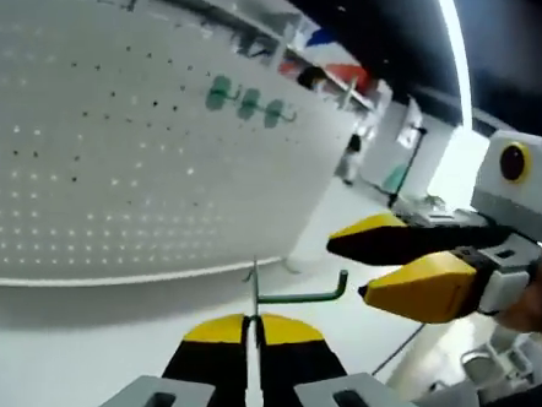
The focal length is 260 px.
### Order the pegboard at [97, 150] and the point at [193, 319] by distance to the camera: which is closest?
the pegboard at [97, 150]

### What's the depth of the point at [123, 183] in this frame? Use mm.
roughly 279 mm

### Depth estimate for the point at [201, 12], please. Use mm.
roughly 2070 mm

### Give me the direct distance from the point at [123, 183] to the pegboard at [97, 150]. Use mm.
roughly 56 mm

